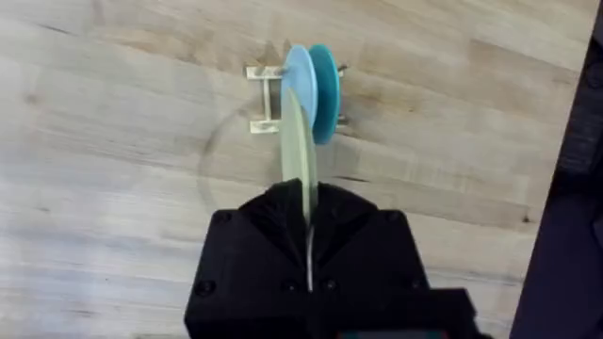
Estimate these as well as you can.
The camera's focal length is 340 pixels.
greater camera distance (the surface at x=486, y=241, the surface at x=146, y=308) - the surface at x=486, y=241
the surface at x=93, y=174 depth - 418 mm
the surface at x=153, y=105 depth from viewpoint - 424 mm
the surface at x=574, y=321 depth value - 1098 mm
